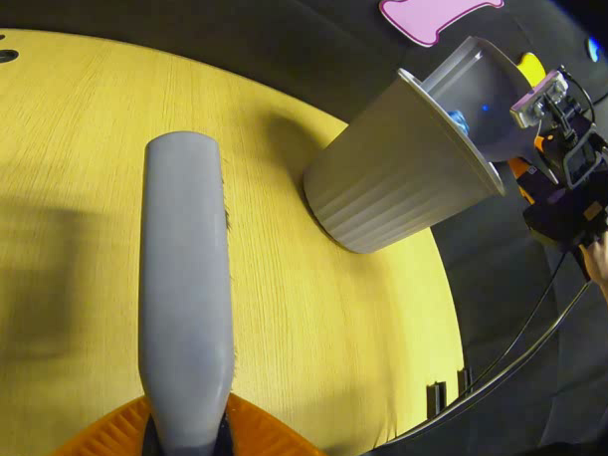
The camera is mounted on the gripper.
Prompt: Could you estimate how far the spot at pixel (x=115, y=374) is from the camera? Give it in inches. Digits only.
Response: 8.0

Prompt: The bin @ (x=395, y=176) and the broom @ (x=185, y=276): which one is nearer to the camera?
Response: broom

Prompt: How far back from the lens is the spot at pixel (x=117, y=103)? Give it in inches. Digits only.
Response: 13.7

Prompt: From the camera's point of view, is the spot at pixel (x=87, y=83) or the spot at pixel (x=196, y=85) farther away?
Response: spot at pixel (x=196, y=85)

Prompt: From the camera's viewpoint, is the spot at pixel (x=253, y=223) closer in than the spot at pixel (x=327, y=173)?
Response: Yes

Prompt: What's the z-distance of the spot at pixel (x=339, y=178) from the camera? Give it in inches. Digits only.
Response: 17.3

